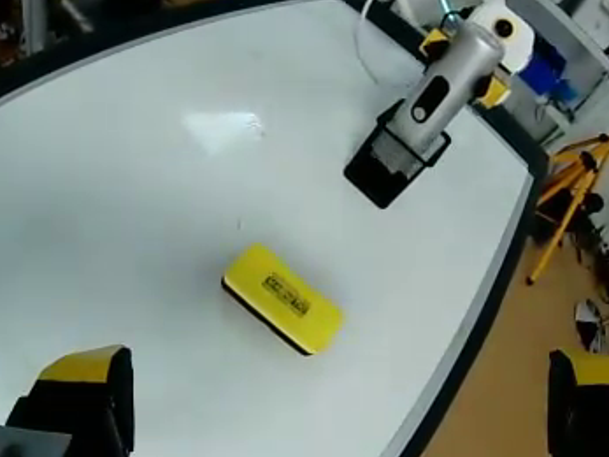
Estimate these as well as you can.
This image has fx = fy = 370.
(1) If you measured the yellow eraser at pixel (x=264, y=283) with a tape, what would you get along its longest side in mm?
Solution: 108
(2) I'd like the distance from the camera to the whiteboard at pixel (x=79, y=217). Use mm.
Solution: 288
